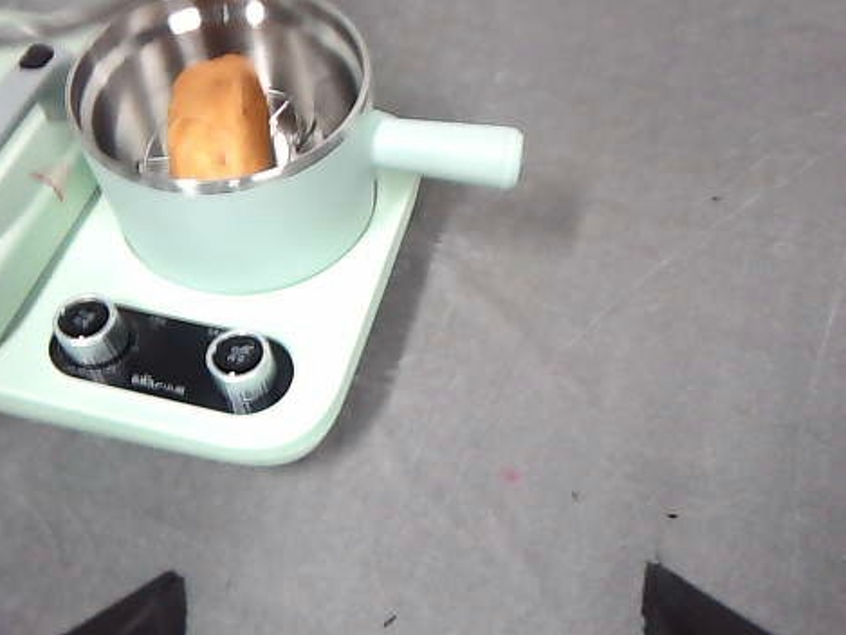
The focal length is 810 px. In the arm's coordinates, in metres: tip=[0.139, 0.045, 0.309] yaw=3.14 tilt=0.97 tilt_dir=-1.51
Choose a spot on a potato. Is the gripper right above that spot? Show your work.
Potato: at (220, 116)
Where the gripper would land: below the picture
Offset right in the picture ≈ -0.111 m
Offset up in the picture ≈ 0.307 m
Picture right, in the arm's axes = (cos(yaw), sin(yaw)) = (cos(3.14), sin(3.14)) = (-1.000, 0.002)
Picture up, in the arm's axes = (-sin(yaw), cos(yaw)) = (-0.002, -1.000)
Move = offset right × picture right + offset up × picture up = -0.111 × (-1.000, 0.002) + 0.307 × (-0.002, -1.000) = (0.110, -0.307) m
Target = tip + move = (0.139, 0.045) + (0.110, -0.307) = (0.249, -0.262) m
Distance to move = √(0.110² + (-0.307)²) = 0.326 m
Lined up (within 0.02 m)? 0.326 ≥ 0.02, so no
